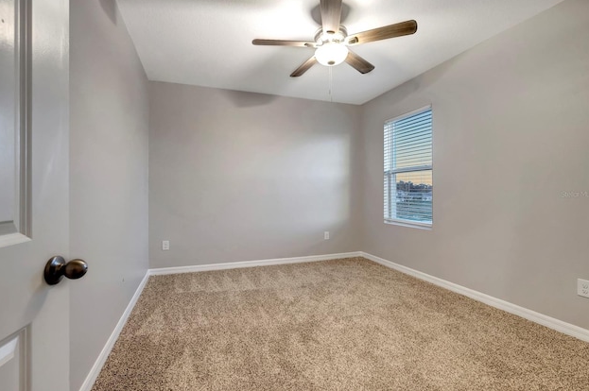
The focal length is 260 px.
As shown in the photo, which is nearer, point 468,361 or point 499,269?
point 468,361

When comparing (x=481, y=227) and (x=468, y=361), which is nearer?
(x=468, y=361)

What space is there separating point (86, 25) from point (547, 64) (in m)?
3.10

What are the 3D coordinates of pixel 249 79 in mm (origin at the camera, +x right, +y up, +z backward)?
(-557, 1419, -3177)

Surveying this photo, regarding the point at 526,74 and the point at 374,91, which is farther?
the point at 374,91

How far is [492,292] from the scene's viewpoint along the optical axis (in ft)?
7.81

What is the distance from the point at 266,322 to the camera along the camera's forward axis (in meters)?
2.06

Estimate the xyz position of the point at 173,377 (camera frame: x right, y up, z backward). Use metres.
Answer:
(-0.67, -1.01, -1.45)

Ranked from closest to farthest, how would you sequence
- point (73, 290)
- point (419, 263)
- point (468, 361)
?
point (73, 290), point (468, 361), point (419, 263)

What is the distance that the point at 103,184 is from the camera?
1.56m

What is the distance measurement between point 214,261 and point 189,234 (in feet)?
1.56

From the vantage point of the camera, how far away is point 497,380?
57.0 inches

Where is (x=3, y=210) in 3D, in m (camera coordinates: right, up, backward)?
(-0.49, -0.02, -0.43)

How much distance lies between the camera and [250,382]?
1.41m

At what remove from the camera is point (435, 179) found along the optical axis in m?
2.92

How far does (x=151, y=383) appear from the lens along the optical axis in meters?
1.39

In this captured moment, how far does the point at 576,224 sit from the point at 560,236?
0.43ft

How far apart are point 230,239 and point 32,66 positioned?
3.17m

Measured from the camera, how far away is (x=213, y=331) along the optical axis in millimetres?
1923

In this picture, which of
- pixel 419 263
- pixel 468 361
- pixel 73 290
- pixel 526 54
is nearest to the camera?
pixel 73 290

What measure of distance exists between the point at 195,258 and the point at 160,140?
1560mm

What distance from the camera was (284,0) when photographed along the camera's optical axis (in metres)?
1.87

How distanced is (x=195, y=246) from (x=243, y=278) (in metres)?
0.79
